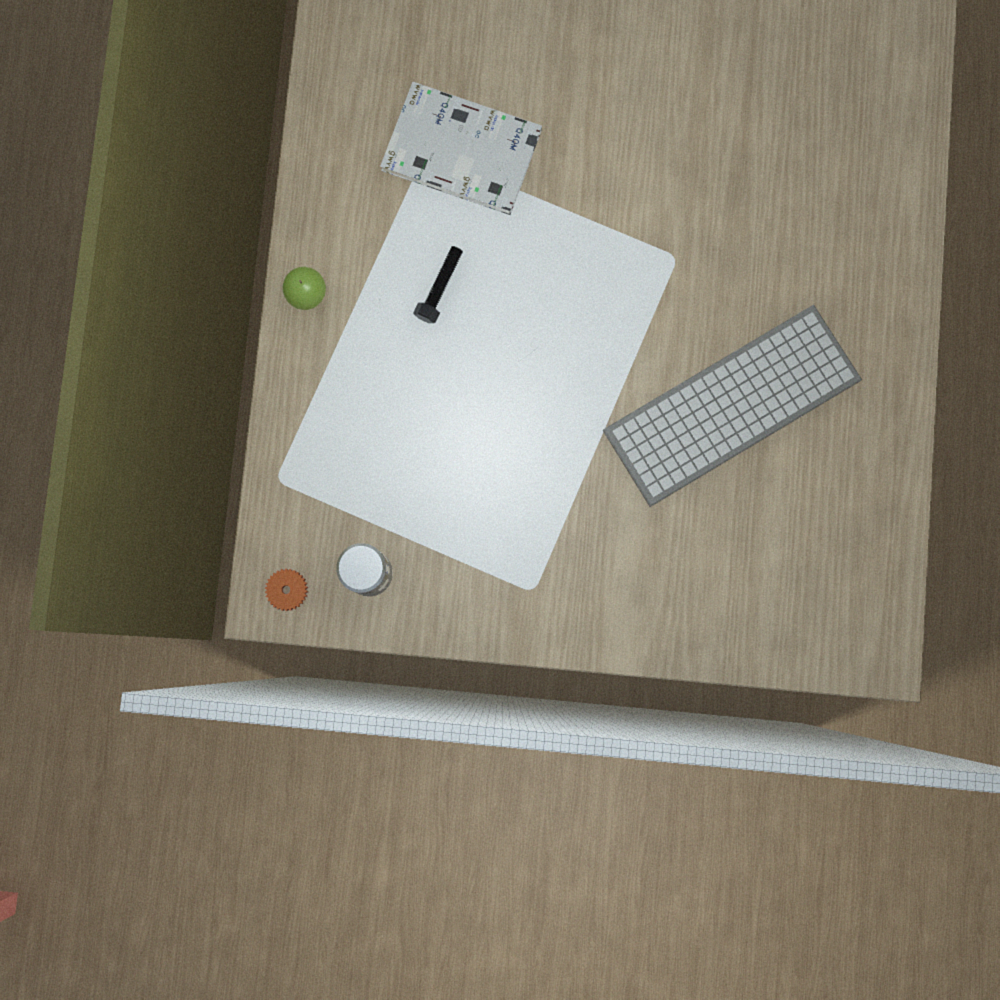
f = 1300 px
The bolt at x=438, y=288 has a depth from the camera of 1.9 m.
The distance between the lens and the keyboard at x=731, y=405 is 1.9 m.
The book at x=461, y=148 lies at roughly 1.9 m from the camera.
Relative to the camera, the gear at x=294, y=593 sits at a depth of 1.8 m.
Relative to the camera, point x=652, y=490 sits at a depth of 1.9 m.
